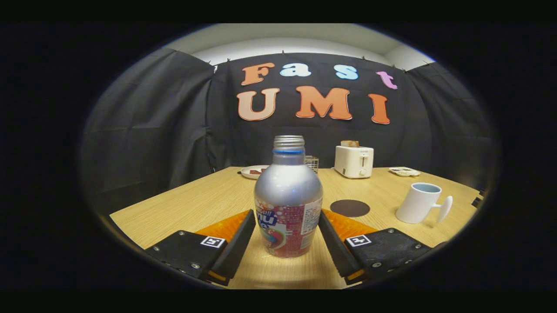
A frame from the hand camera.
> If a background remover erased everything farther away than the nearer of the white toaster and the silver juice bottle seen at (287, 204), would the white toaster be erased?
Yes.
> Would a student be correct in claiming the camera is closer to the silver juice bottle seen at (287, 204) than to the white toaster?
Yes.
